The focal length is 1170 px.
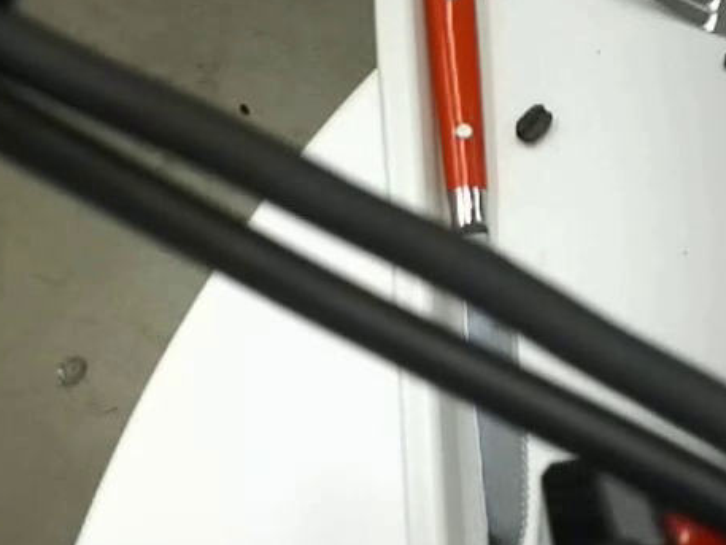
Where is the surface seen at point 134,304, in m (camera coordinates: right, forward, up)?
(-0.235, 1.235, -0.035)

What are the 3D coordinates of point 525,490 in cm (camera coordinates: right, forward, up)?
(5.1, 36.2, -6.9)

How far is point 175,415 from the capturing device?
399mm

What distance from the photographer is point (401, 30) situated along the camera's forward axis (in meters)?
0.392

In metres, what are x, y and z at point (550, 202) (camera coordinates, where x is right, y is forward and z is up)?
(0.063, 0.393, 0.023)

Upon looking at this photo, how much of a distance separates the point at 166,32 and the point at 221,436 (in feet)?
3.230

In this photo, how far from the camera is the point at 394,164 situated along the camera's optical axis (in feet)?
1.246

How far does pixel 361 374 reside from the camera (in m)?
0.390

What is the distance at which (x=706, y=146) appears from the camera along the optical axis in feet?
1.277

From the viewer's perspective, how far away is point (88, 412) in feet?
3.985

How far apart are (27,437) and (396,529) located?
3.028ft

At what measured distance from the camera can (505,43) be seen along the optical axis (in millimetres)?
411

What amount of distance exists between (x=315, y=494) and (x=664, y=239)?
0.144 m

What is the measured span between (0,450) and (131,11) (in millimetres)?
492

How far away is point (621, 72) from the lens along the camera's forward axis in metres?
0.401

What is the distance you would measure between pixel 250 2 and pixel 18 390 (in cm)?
47.9

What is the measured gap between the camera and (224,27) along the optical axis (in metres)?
1.301
